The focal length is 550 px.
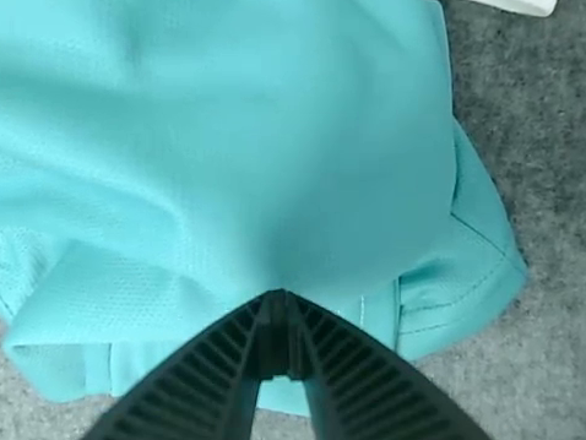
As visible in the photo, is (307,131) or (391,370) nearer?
(391,370)

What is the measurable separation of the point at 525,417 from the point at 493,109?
0.333 ft

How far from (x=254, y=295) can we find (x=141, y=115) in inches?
1.91

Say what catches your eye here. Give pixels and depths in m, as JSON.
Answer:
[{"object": "teal shirt", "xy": [196, 126], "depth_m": 0.124}]

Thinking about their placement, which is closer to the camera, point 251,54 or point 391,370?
point 391,370

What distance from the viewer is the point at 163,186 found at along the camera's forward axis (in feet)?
0.391

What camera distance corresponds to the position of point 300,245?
0.133 meters

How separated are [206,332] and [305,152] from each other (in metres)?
0.047

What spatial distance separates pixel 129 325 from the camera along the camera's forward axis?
0.474 feet

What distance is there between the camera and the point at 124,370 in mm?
186

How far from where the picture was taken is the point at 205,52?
5.02 inches

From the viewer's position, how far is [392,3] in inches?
5.56

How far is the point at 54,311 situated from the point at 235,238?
6.1 cm

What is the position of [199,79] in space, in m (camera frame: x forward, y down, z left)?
(0.126, -0.032, 0.021)

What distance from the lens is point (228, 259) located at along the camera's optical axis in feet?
0.416

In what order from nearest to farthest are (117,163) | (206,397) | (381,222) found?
(206,397) < (117,163) < (381,222)

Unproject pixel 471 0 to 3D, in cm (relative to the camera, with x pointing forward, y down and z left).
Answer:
(16.3, -6.5, -5.3)

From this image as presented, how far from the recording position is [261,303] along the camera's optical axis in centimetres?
12.0
